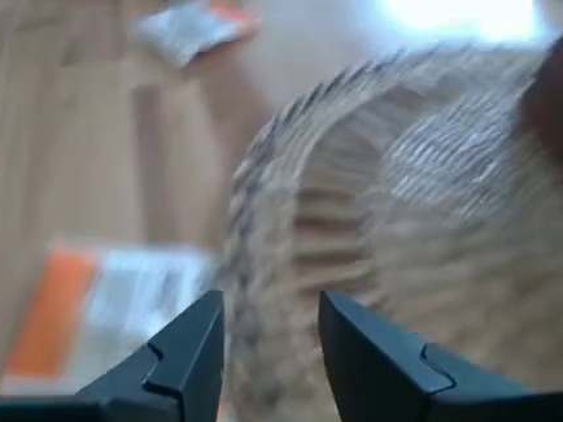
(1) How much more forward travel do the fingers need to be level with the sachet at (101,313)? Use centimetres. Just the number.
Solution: 5.0
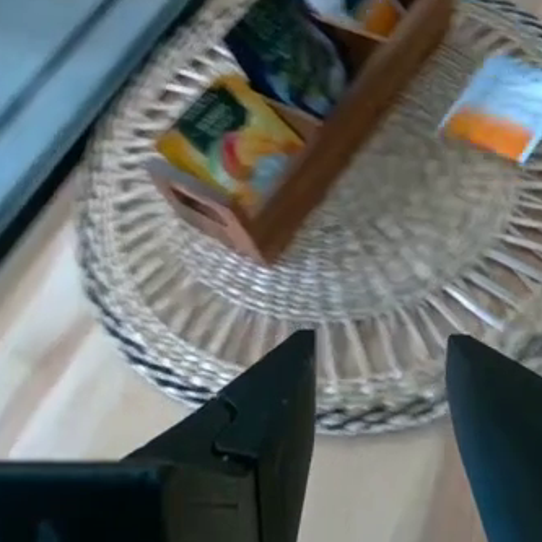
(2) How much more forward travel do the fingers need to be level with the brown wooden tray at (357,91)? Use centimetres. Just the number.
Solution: 24.6
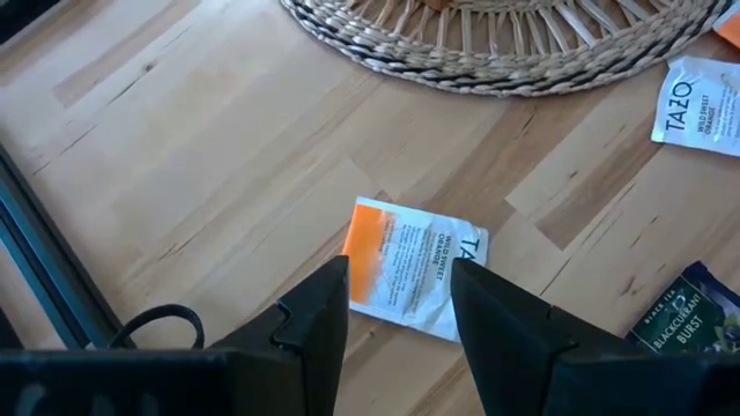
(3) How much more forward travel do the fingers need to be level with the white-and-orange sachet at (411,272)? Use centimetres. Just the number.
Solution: 8.9
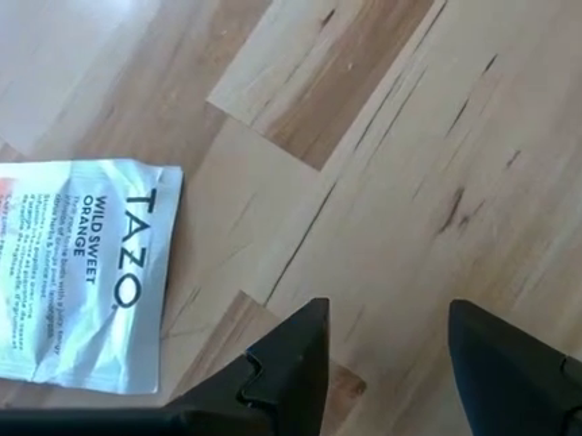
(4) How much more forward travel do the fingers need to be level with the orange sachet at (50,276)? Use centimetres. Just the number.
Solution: 2.0
